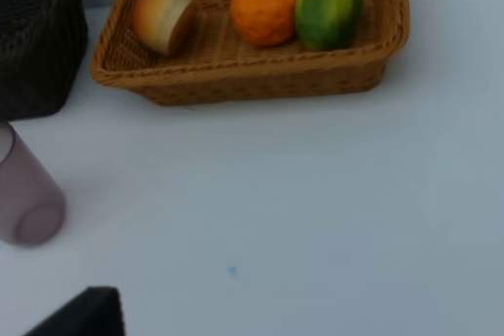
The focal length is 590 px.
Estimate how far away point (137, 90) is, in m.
0.563
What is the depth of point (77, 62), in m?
0.661
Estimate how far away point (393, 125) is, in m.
0.538
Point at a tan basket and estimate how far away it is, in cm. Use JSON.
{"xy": [253, 80], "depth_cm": 54.7}
